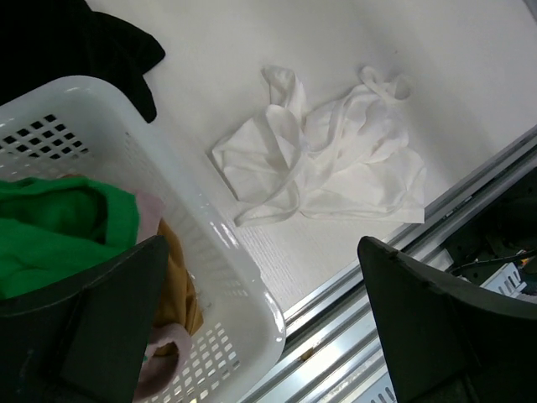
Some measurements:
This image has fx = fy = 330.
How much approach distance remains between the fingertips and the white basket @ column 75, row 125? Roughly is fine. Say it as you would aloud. thirteen centimetres
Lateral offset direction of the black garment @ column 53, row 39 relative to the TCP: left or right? left
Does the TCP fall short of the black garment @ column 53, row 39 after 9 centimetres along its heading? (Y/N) Y
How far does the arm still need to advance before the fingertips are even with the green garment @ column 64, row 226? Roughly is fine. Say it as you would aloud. five centimetres
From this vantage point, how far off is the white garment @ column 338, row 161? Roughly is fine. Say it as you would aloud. thirty-five centimetres
